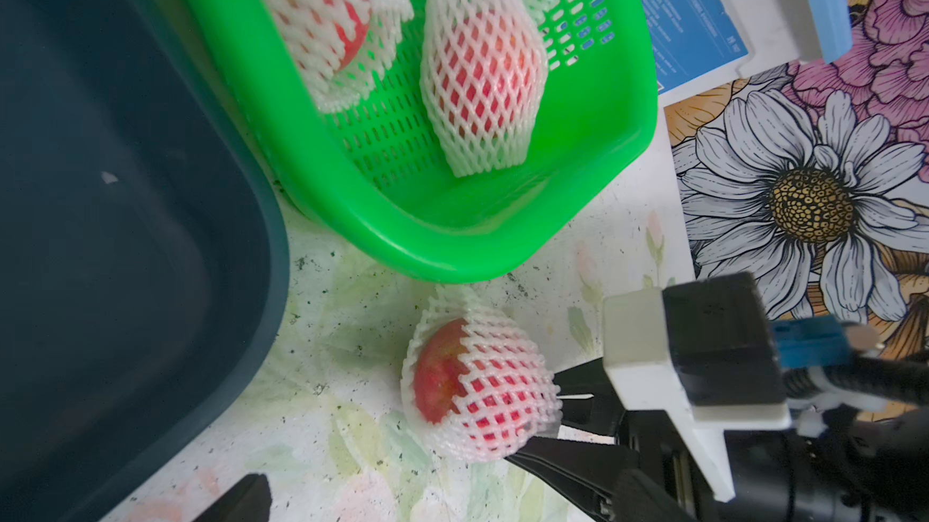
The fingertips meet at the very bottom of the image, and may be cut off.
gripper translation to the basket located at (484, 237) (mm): right: 12 / up: 49 / forward: 54
